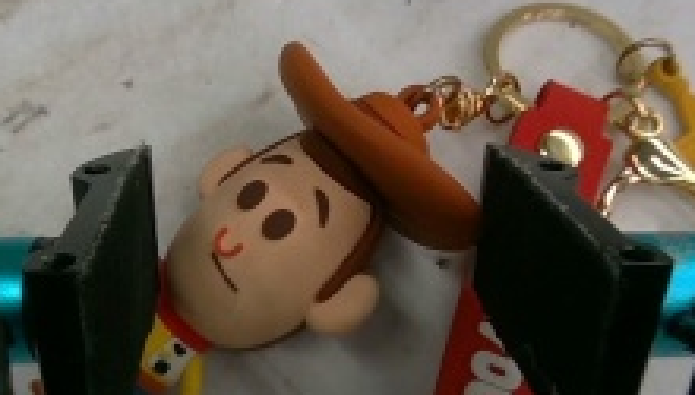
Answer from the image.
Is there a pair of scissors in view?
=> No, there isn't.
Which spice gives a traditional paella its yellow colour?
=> Saffron
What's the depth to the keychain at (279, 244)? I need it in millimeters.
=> 99mm
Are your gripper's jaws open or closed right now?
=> Open
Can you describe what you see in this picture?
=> A cartoon cowboy figure keychain with a brown hat, a red strap and gold metal rings lies on a pale marbled surface between two black gripper jaws.
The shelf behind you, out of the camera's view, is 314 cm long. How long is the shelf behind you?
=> 314 cm
